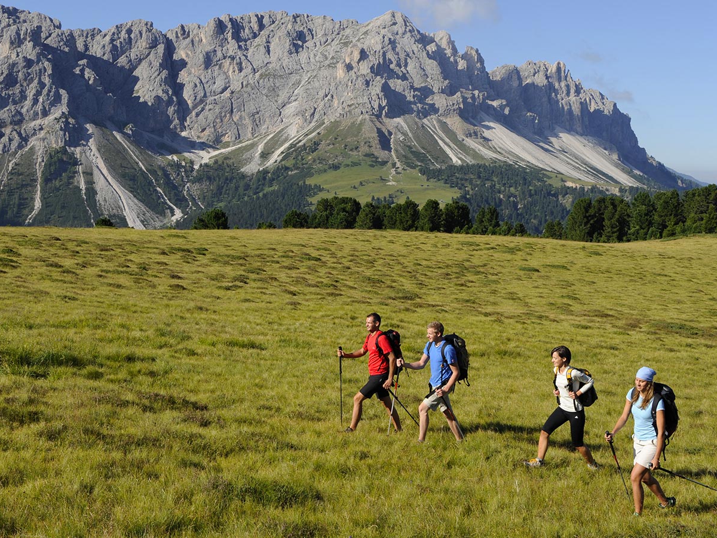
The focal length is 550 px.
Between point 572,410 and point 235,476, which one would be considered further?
point 572,410

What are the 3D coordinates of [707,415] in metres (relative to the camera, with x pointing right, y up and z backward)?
(12.07, -5.11, -20.40)

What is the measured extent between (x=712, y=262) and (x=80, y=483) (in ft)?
292

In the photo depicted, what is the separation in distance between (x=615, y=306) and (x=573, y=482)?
130 ft

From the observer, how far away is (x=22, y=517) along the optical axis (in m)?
7.76

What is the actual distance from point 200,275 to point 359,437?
32.6m

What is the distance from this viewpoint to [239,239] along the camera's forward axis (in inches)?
2888

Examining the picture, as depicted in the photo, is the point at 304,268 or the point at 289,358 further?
the point at 304,268

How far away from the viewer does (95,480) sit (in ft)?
30.4

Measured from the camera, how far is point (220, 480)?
386 inches

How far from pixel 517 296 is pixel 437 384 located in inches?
1487

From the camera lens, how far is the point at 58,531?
24.5 ft

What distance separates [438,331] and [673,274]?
212ft

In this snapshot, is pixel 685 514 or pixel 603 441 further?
pixel 603 441

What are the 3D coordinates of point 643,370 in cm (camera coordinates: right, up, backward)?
(522, -187, -1071)

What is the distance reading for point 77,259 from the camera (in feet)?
143

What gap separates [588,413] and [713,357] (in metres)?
16.6

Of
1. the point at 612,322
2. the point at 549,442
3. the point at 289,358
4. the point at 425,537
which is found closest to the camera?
the point at 425,537

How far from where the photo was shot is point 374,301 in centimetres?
4096

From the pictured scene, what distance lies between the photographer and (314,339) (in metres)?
26.1

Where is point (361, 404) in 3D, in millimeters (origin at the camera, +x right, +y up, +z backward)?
(50, -3535, -14532)

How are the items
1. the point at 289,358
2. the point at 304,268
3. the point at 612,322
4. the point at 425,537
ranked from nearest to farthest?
the point at 425,537
the point at 289,358
the point at 612,322
the point at 304,268

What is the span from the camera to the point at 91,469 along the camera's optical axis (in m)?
9.70
